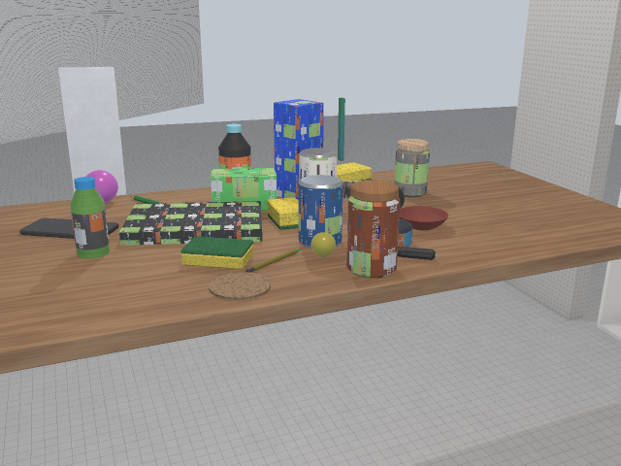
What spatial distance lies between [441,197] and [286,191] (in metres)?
0.329

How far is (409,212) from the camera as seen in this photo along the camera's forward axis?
1190mm

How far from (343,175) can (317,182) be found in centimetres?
38.2

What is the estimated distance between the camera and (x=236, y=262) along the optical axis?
0.967 metres

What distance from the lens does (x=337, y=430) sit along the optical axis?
1596mm

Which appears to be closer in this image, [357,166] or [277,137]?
[277,137]

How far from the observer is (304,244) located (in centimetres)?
105.8

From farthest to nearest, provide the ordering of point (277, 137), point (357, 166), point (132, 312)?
point (357, 166), point (277, 137), point (132, 312)

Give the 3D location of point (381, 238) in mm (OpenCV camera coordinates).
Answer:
(103, 8, 913)

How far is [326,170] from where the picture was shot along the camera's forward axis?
48.32 inches

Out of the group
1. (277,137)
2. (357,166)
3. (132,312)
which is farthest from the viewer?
(357,166)

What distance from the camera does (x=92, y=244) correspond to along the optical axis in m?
1.005

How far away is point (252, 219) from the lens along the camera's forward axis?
112.1 centimetres

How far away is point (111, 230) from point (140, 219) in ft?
0.173

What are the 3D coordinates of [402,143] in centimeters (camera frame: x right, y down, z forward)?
(19.2, -18.8, 131.4)

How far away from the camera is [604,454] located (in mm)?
1496

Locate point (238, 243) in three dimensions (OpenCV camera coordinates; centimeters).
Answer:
(-11.4, 1.6, 100.6)

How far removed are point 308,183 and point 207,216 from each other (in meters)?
0.218

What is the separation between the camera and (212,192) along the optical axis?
122.1 centimetres

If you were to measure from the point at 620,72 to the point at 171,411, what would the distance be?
1.632m

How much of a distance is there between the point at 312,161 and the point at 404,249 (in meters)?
0.302
